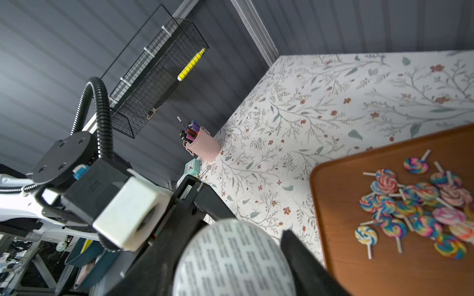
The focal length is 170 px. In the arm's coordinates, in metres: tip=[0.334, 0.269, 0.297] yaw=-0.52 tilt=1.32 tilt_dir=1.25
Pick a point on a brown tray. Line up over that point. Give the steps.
Brown tray: pixel (413, 272)
Spot straight below the gripper: (340, 293)
Offset right in the image ≈ 0.095 m
Offset up in the image ≈ 0.014 m
Image right, in the arm's axes = (cos(yaw), sin(yaw)) = (cos(-0.52), sin(-0.52)) = (0.868, -0.497)
Image up, in the arm's axes = (-sin(yaw), cos(yaw)) = (0.497, 0.868)
Move = offset right × image right + offset up × image up = 0.095 × (0.868, -0.497) + 0.014 × (0.497, 0.868) = (0.089, -0.035) m
Target = tip + move = (0.334, 0.269) + (0.089, -0.035) = (0.423, 0.234) m
Length of the move = √(0.089² + (-0.035)²) = 0.096 m
Lined up already (within 0.02 m)? 0.096 ≥ 0.02, so no
